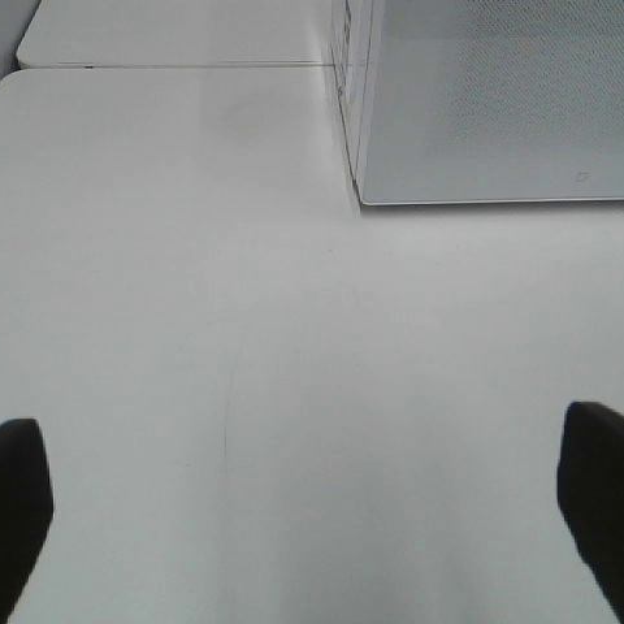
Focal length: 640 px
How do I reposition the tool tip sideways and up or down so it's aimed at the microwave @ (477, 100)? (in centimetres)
13.3 to the right; 3.2 up
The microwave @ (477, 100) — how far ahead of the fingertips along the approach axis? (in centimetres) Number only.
37.0
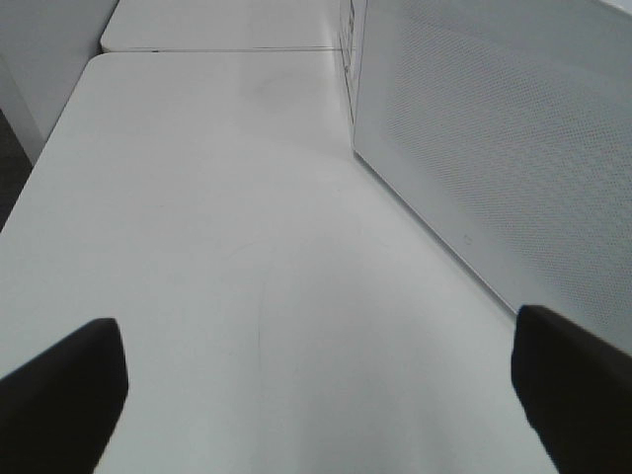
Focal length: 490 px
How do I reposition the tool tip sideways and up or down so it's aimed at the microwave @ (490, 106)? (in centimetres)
12.9 to the right; 2.1 up
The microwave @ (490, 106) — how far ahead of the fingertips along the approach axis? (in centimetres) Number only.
25.0
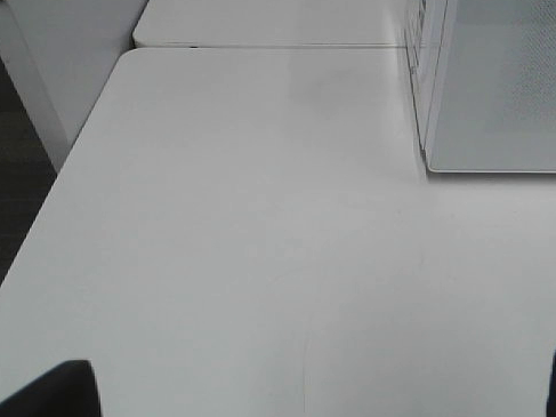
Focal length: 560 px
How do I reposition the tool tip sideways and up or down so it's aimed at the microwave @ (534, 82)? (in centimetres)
17.8 to the right; 3.0 up
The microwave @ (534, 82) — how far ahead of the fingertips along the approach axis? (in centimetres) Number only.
36.6
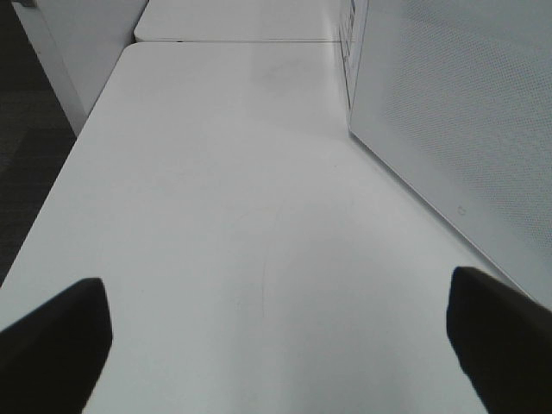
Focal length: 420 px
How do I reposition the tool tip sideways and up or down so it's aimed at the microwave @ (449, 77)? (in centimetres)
15.4 to the right; 3.1 up
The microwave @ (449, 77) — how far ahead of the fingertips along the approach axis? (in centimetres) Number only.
27.4
